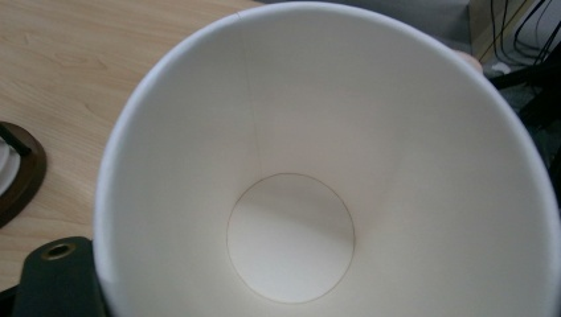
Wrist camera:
The straight-line distance between the surface at (130, 89) and the surface at (122, 40) is 8.6 centimeters.
Straight-line distance, the surface at (107, 21) to the surface at (58, 164): 20.8 centimeters.
Of the surface at (58, 164) and the surface at (21, 19), the lower depth value goes to the surface at (58, 164).
